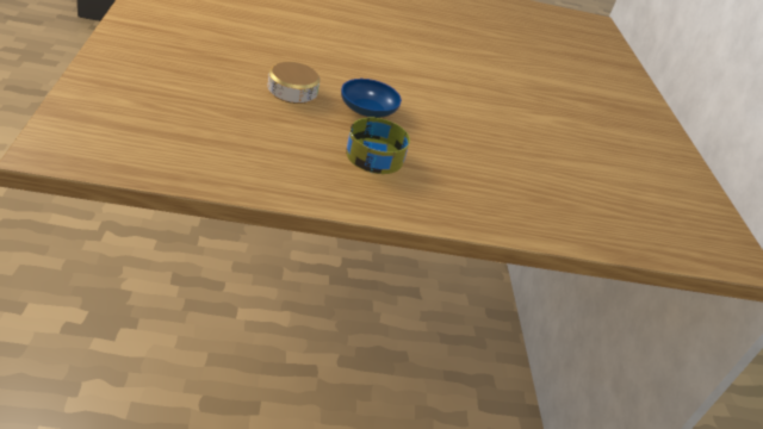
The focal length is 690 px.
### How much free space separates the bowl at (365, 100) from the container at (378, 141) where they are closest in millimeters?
40 mm.

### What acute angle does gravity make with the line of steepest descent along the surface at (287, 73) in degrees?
90°.

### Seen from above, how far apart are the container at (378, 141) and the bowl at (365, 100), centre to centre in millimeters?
138 mm.

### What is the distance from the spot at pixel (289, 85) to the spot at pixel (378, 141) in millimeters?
173 mm.

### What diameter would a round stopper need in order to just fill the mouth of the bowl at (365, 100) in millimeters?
97 mm.

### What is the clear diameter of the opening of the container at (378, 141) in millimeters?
90 mm.

